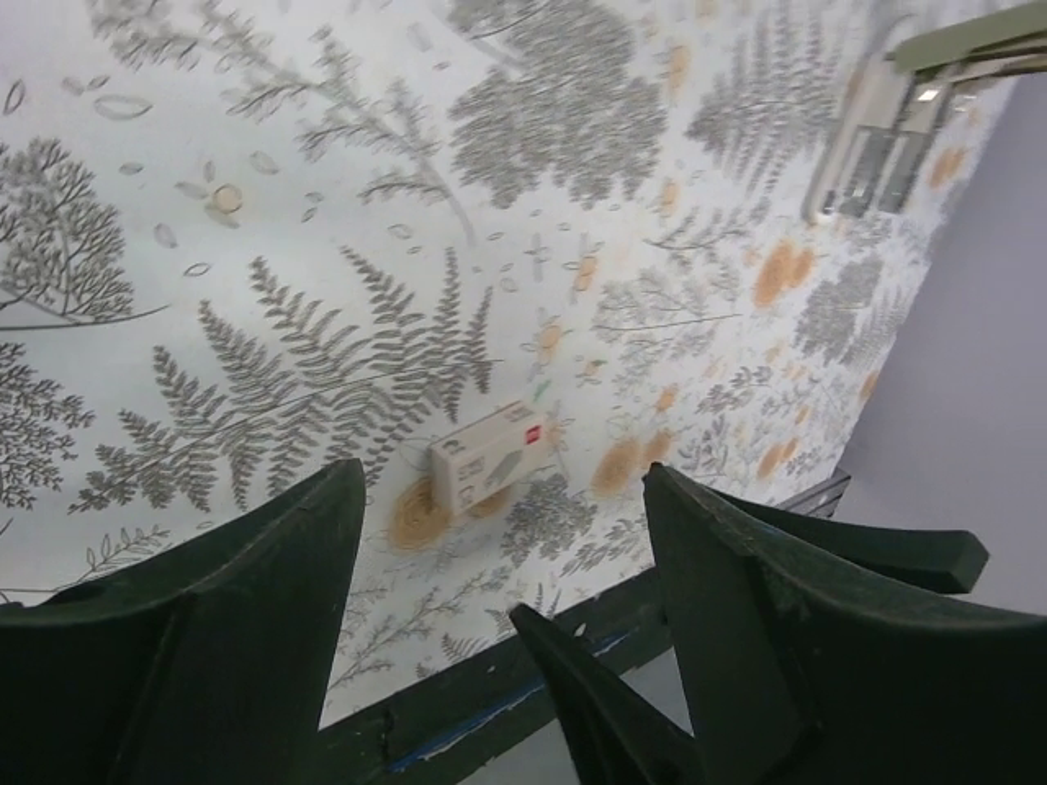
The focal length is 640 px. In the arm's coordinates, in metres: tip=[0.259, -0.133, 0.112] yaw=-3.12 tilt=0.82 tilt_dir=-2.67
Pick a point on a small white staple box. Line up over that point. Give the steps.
Small white staple box: at (493, 453)
Where the gripper would land: (300, 337)
Gap right in the image: about 0.068 m
Gap up in the image: about -0.072 m
Image right, in the arm's axes = (cos(yaw), sin(yaw)) = (cos(-3.12), sin(-3.12)) = (-1.000, -0.022)
Image up, in the arm's axes = (-sin(yaw), cos(yaw)) = (0.022, -1.000)
Move = gap right * image right + gap up * image up = 0.068 * (-1.000, -0.022) + (-0.072) * (0.022, -1.000) = (-0.070, 0.071) m
New position = tip + move = (0.259, -0.133) + (-0.070, 0.071) = (0.189, -0.062) m
Distance to move = sqrt((-0.070)^2 + 0.071^2) = 0.100 m
Lined up already (within 0.02 m)? 0.100 >= 0.02, so no
